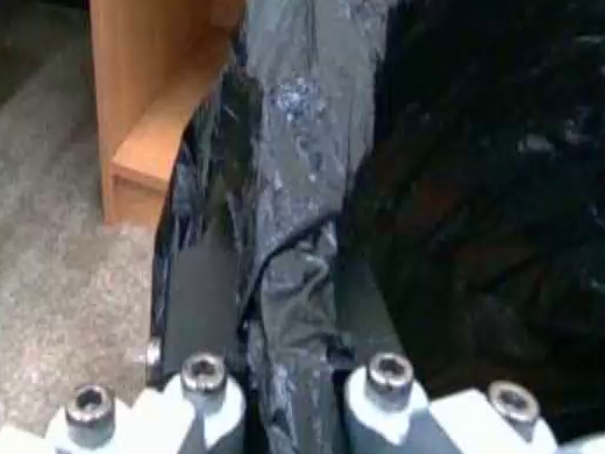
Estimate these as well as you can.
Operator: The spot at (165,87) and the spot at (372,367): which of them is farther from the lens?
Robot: spot at (165,87)
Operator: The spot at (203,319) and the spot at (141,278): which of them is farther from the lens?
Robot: spot at (141,278)
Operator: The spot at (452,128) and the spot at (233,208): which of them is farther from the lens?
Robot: spot at (452,128)
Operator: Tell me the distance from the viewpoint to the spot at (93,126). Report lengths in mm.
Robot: 729
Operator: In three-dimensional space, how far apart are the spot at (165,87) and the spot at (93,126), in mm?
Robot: 131
